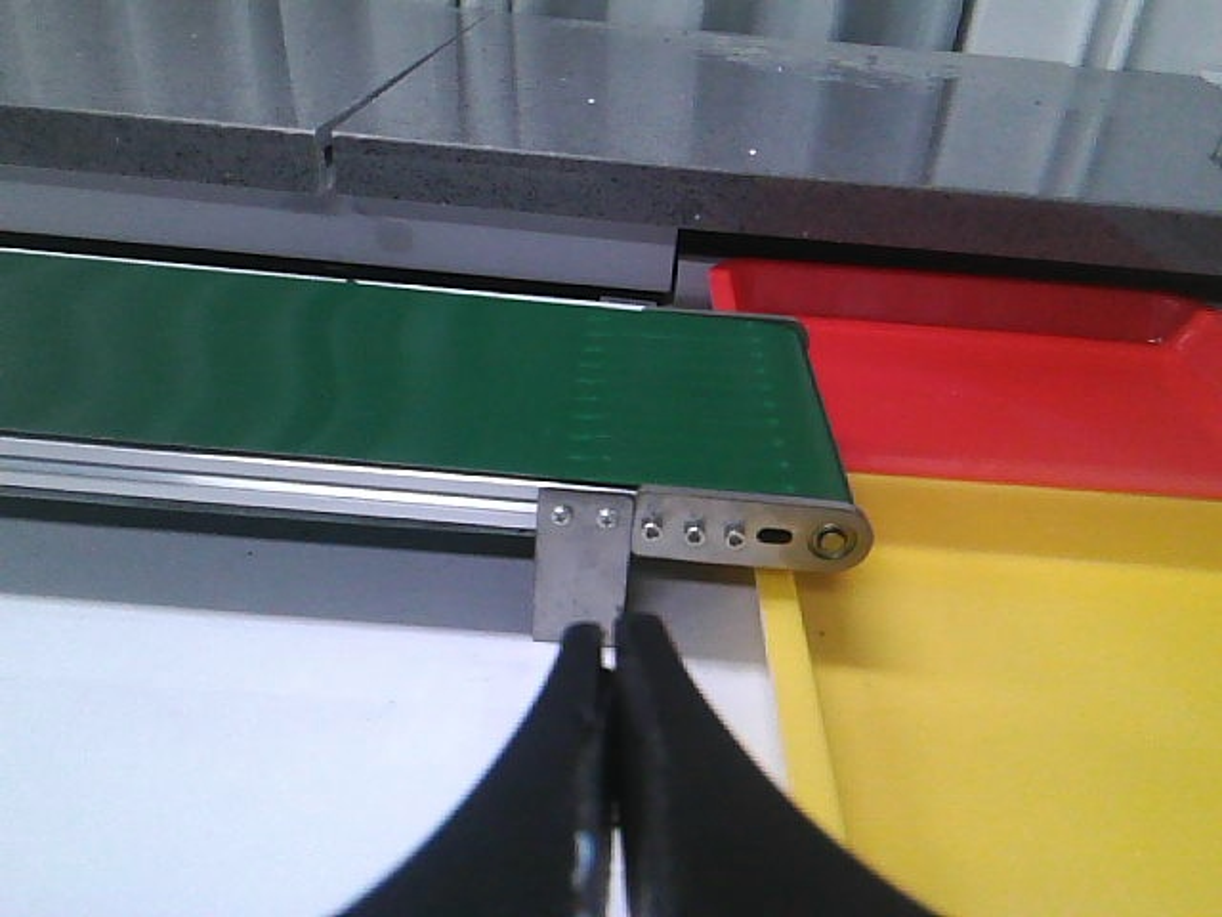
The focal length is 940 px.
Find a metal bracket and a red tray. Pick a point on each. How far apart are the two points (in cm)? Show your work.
Metal bracket: pixel (583, 535), depth ≈ 32.6 cm
Red tray: pixel (965, 377), depth ≈ 56.1 cm
Offset in the image plane ≈ 23.2 cm
Depth offset = 56.1 − 32.6 = 23.5 cm
Straight-line distance = √(offset in the image plane² + depth offset²) = √(23.2² + 23.5²) = 33.0 cm
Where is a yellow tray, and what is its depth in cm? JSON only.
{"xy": [999, 692], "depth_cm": 34.1}
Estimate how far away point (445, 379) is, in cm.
37.7
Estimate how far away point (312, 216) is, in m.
0.616
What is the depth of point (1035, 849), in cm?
28.8
